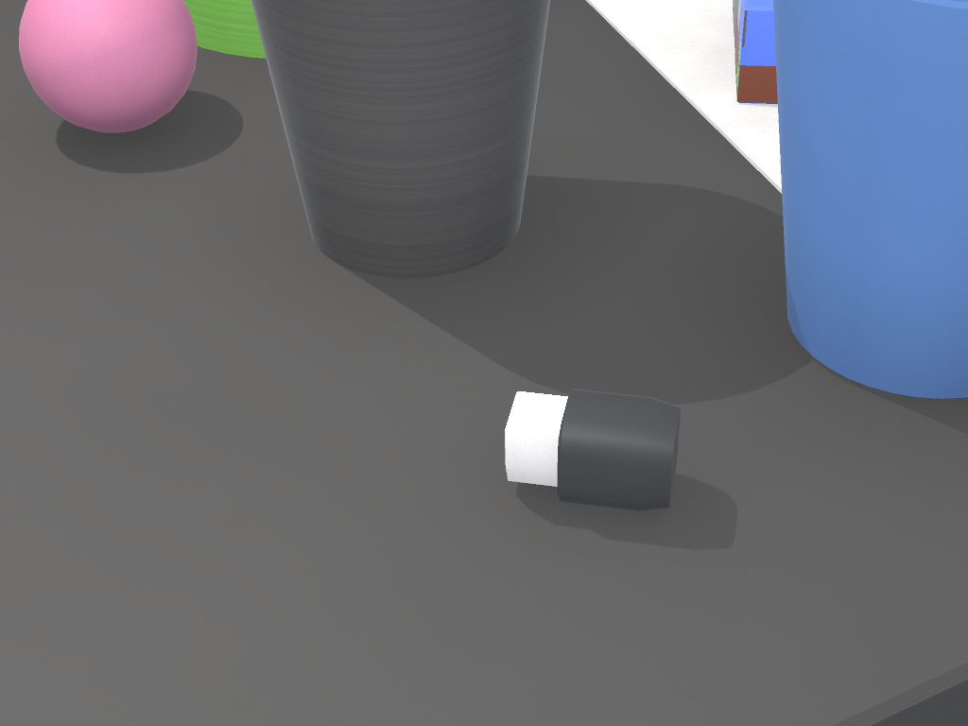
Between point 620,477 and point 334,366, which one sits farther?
point 334,366

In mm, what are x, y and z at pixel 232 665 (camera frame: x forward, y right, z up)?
(275, -46, -55)

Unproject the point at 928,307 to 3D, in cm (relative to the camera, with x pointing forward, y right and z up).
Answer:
(31.3, 9.2, 1.1)

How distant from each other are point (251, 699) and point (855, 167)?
155 mm

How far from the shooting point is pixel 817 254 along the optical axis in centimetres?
32.4

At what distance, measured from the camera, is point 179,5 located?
1.390ft

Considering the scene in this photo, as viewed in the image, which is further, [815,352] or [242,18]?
[242,18]

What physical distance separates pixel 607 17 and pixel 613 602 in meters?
0.264

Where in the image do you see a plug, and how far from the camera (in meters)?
(595,447), 0.294 meters

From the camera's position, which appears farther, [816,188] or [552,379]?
[552,379]

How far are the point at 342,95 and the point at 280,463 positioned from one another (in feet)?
0.280

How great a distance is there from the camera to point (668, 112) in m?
0.444

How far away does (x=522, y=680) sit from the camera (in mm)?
270

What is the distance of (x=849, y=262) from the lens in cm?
31.6

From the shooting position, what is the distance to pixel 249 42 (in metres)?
0.477

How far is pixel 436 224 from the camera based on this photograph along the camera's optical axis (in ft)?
1.197

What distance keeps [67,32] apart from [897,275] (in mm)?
231

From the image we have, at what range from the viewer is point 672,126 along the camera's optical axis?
437 mm
